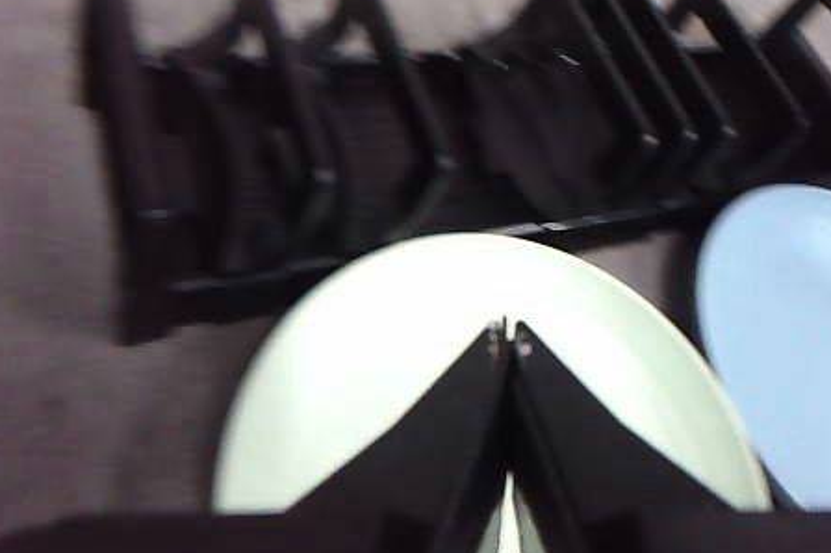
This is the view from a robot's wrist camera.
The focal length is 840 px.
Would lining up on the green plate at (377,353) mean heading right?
no
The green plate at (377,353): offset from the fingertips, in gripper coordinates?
5.0cm left / 10.4cm down / 16.5cm forward
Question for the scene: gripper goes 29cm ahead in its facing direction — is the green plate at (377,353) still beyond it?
no
